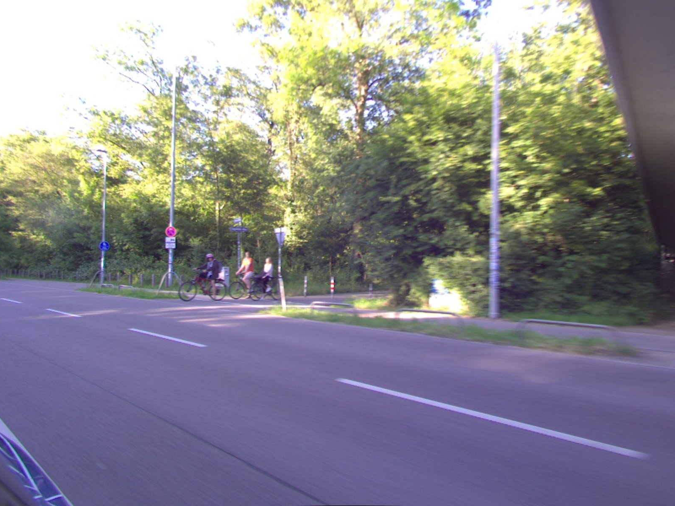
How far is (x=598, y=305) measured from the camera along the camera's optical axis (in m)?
10.7

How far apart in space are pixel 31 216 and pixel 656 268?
47.8 m

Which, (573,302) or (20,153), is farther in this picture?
(20,153)

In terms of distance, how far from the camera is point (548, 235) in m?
11.9

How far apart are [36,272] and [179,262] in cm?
1706

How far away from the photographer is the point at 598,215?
12.3m

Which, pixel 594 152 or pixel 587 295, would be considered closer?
pixel 587 295

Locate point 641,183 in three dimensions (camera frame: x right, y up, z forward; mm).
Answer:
(10549, 2354, 14177)

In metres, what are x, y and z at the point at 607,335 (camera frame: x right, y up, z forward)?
(5.16, -1.52, 7.86)

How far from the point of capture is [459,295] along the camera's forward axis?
12.2 metres

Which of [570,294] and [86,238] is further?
[86,238]

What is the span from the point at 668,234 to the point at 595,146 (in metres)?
16.1

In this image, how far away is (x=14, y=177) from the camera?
1717 inches

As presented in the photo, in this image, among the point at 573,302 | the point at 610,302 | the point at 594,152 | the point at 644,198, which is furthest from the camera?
the point at 644,198

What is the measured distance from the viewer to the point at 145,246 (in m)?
32.6

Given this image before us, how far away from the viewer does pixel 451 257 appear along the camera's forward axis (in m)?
12.2

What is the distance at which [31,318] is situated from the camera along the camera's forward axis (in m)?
11.1

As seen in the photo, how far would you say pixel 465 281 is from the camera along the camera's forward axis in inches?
462

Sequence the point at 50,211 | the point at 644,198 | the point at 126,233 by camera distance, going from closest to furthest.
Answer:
the point at 644,198, the point at 126,233, the point at 50,211

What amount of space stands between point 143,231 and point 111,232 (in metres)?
2.23

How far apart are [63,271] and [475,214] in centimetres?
3574

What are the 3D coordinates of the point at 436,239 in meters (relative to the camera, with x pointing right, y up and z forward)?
(3.02, 0.40, 12.63)

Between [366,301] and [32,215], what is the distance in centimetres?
4326
